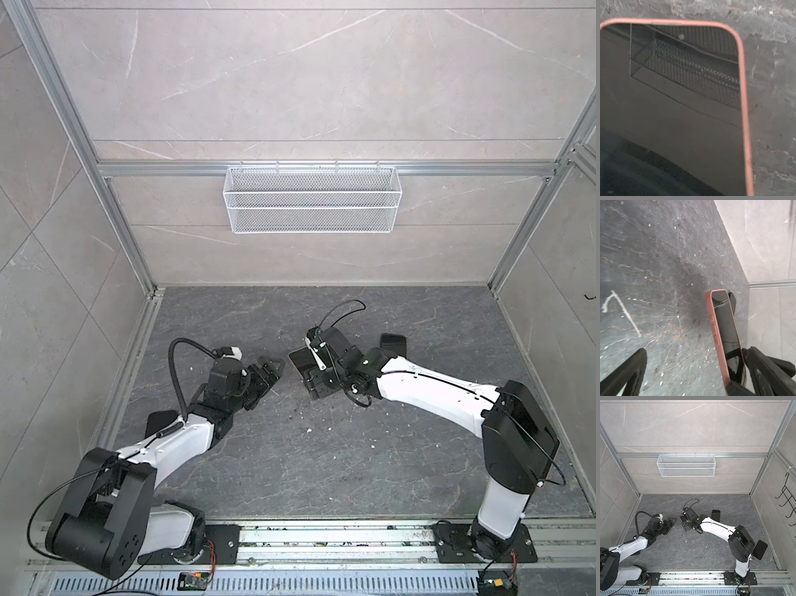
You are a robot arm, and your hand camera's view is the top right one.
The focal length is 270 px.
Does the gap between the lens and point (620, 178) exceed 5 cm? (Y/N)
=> Y.
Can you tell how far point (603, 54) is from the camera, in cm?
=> 12.1 cm.
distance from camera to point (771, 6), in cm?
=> 24.7 cm.
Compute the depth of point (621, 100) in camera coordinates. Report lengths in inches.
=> 4.5 in.
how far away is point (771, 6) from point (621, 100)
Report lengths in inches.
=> 6.9 in.
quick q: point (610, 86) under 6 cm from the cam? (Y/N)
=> N.
